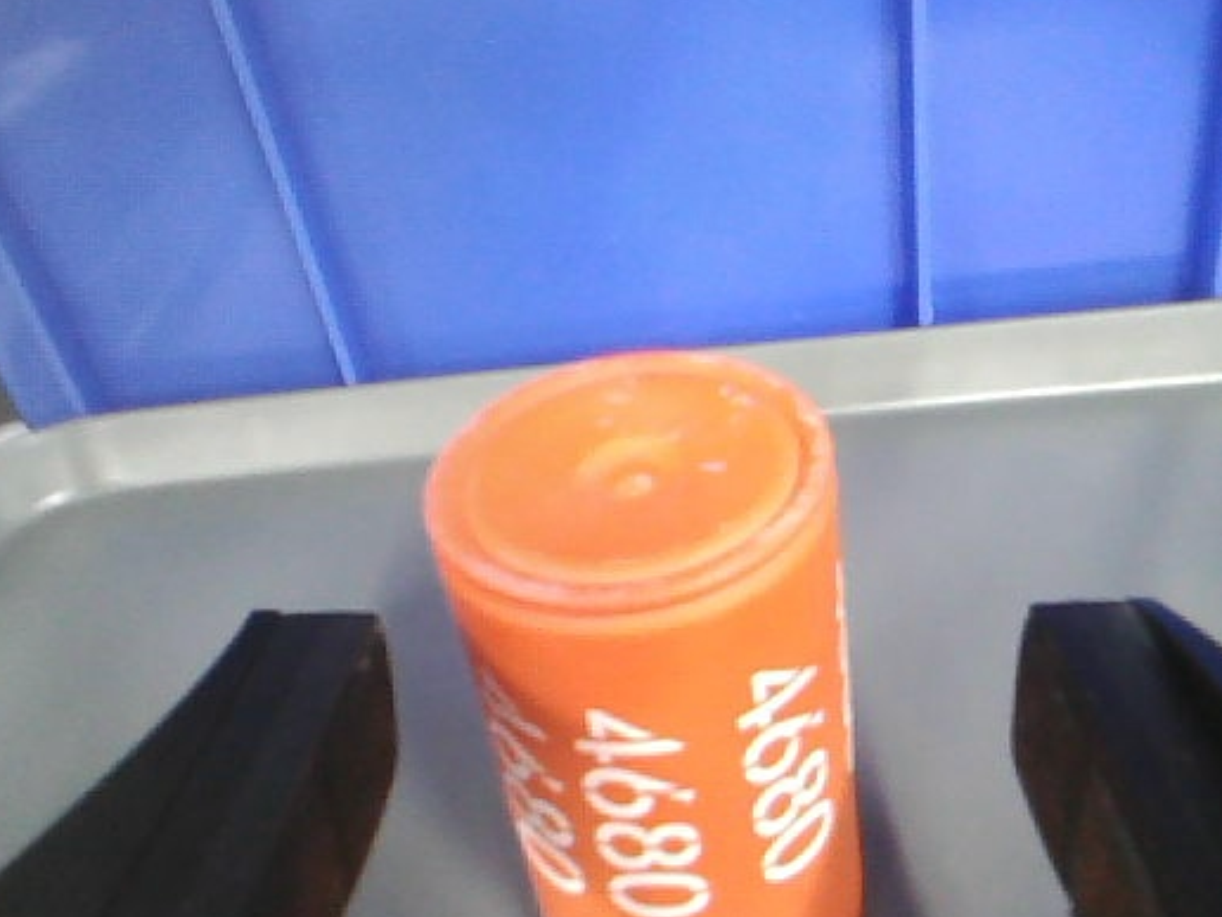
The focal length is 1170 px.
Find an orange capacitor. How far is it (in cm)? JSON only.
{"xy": [645, 640], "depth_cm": 11.3}
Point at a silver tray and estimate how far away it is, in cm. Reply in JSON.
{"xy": [1118, 446], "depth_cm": 25.4}
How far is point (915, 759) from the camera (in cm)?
19.4
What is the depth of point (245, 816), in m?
0.08
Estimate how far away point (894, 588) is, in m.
0.23
